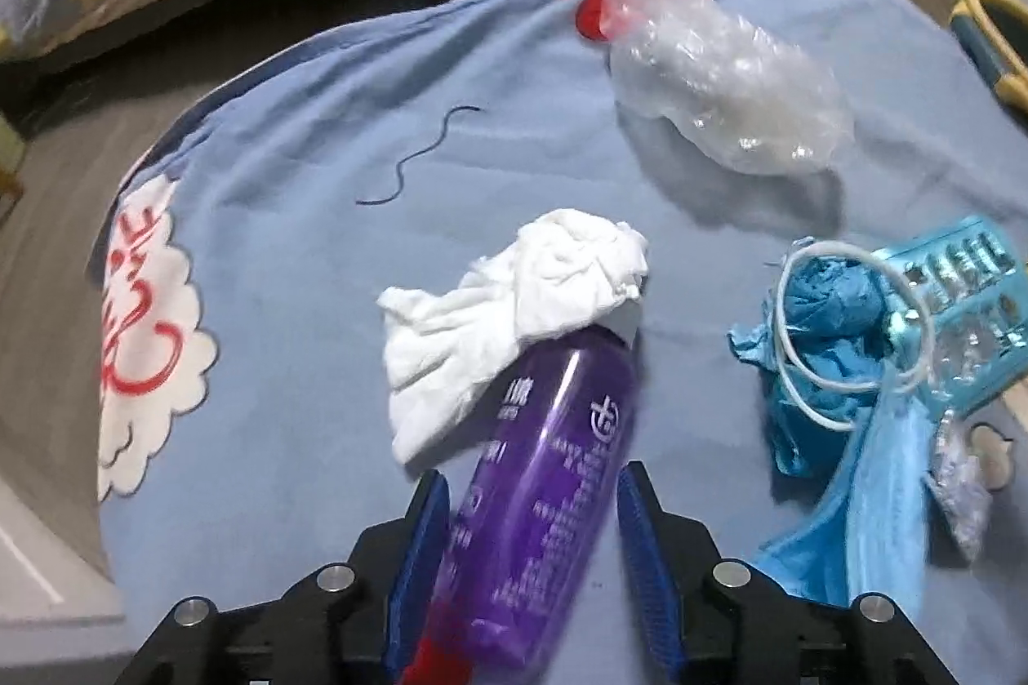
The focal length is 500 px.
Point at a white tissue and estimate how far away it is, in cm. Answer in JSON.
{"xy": [574, 265], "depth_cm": 13.1}
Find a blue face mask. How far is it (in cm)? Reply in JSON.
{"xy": [864, 538], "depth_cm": 9.4}
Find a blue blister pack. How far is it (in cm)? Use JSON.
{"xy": [968, 361], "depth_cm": 13.3}
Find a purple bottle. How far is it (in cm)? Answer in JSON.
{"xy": [533, 509], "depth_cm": 10.8}
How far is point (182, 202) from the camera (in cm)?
17.2
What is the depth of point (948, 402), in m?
0.131
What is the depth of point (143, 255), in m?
0.171
